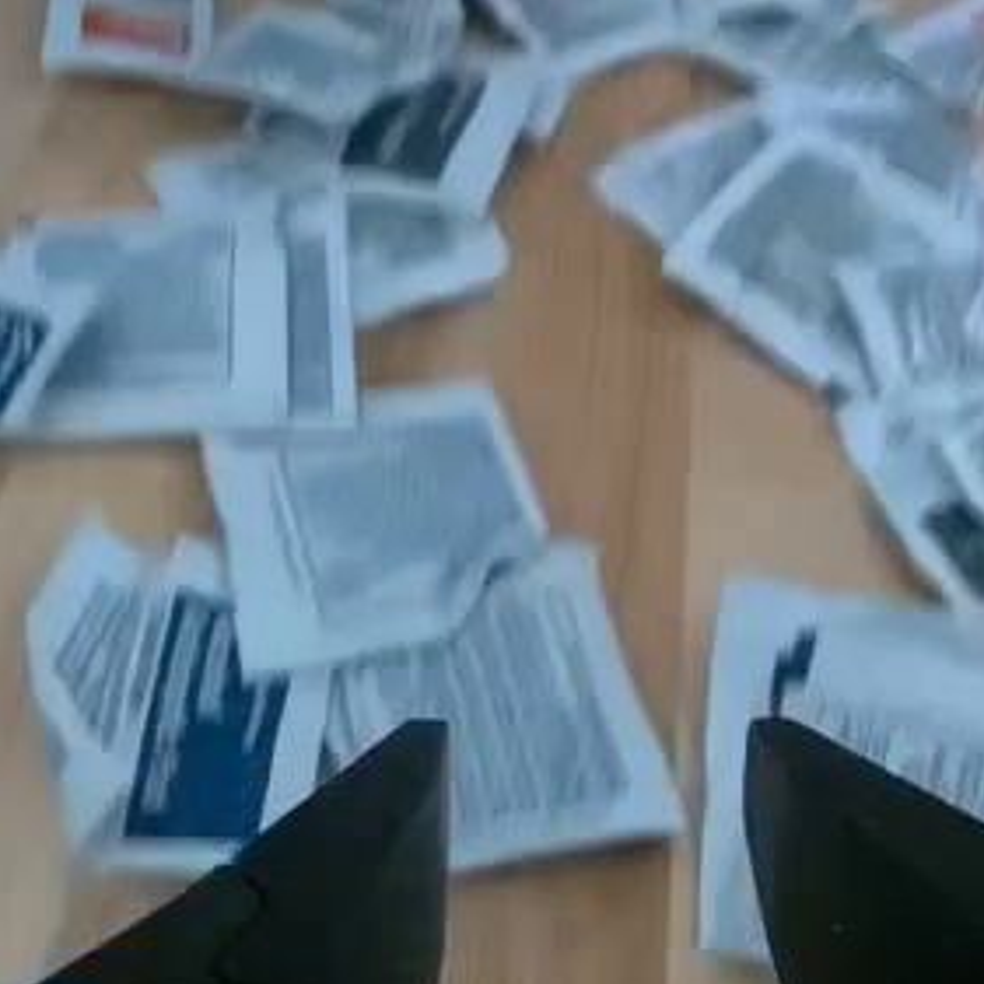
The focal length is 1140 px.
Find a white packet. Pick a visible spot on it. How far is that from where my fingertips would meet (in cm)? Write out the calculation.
Where the fingertips would meet: at (606, 779), depth: about 11.0 cm
White packet: at (379, 513), depth: about 17.9 cm
Forward = object depth - fingertip depth = 17.9 - 11.0 = 6.9 cm
Right of the fingertips: about -2.9 cm
Down from the fingertips: about -3.0 cm
Total distance = sqrt(forward^2 + right^2 + down^2) = sqrt(6.9^2 + (-2.9)^2 + (-3.0)^2) = 8.1 cm
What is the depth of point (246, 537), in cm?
17.3
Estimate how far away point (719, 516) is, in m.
0.191
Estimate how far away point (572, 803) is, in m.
0.157
